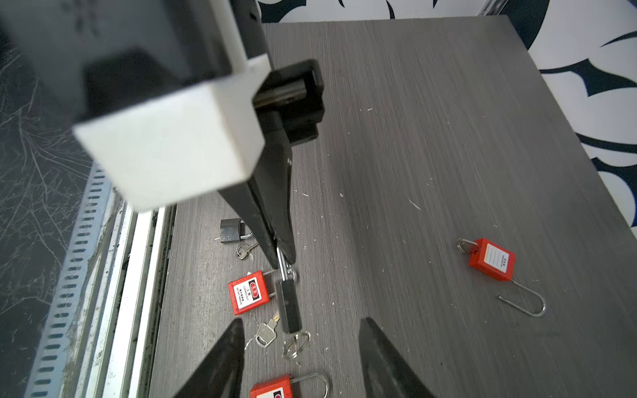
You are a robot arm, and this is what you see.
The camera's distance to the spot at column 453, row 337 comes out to 0.290 m.
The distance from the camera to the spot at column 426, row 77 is 0.455 m.
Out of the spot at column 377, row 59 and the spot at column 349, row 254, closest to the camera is the spot at column 349, row 254.
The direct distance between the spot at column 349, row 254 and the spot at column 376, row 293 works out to 0.060 m.
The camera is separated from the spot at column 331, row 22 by 0.512 m.
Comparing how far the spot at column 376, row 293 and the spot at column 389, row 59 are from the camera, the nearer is the spot at column 376, row 293.
